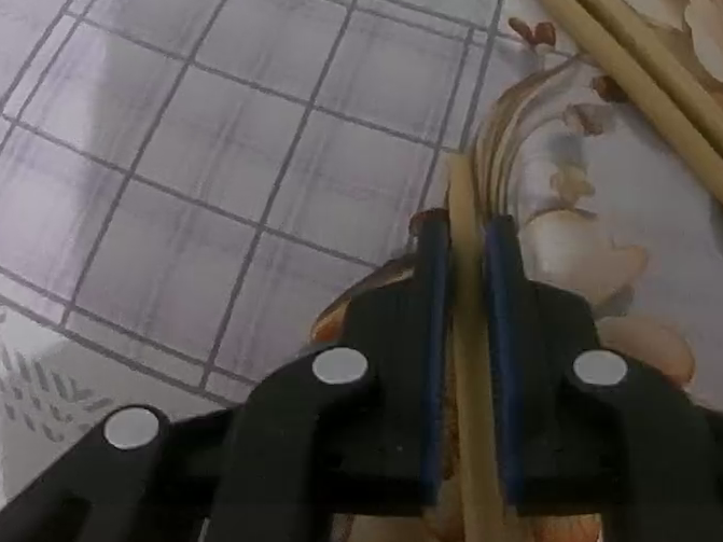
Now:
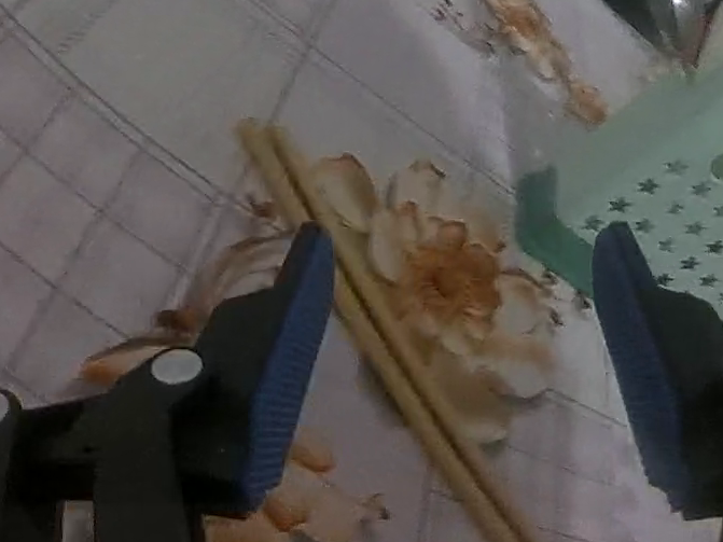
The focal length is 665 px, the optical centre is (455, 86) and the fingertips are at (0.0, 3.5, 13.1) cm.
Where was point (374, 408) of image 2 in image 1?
out of view
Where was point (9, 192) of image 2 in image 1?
[176, 122]
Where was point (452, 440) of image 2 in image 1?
out of view
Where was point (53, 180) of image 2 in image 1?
[235, 86]
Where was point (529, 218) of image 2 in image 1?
out of view
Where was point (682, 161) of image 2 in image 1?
out of view
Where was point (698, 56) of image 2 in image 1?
out of view
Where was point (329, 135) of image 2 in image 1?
out of view
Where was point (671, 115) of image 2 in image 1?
out of view
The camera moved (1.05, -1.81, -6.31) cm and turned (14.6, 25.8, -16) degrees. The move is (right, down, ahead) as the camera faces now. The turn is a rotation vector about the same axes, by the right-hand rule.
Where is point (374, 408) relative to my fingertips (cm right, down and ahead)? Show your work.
In image 1: out of view, so can't triangulate
Depth by eye ≈ 20.0 cm
Right of the camera ≈ -2.7 cm
Down from the camera ≈ 10.6 cm
From the fingertips = (right, down, depth) - fingertips = (-2.7, 10.6, 20.0) - (0.0, 3.5, 13.1) = (-2.7, 7.1, 6.9) cm
Is that point where the fingertips would close? no
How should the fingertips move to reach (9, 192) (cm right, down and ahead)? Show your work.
In image 1: (176, 122)
Lens distortion: too large to triangulate
Depth by eye ≈ 15.3 cm
Right of the camera ≈ -12.5 cm
Down from the camera ≈ 2.9 cm
From the fingertips = (right, down, depth) - fingertips = (-12.5, 2.9, 15.3) - (0.0, 3.5, 13.1) = (-12.5, -0.6, 2.2) cm
Is that point where the fingertips would close? no
